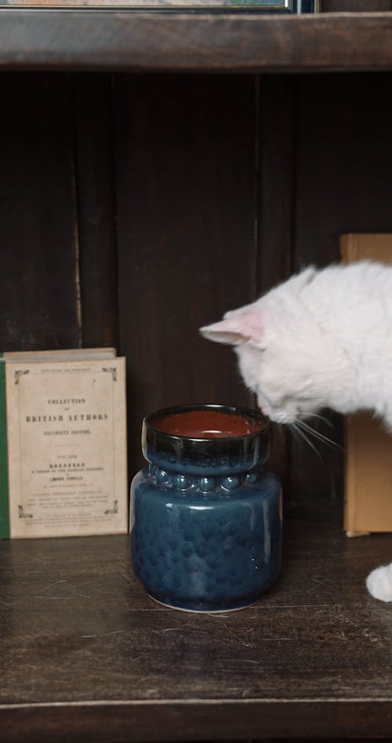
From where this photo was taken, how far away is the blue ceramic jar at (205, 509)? 0.86 metres
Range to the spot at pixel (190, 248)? 1.05 metres
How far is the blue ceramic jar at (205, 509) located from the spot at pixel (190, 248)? 0.27 metres
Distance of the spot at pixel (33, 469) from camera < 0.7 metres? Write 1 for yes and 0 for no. 0
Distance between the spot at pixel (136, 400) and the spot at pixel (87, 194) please 0.18 metres
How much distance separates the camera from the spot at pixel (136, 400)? 1.07 metres
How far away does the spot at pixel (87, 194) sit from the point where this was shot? 1.03 metres
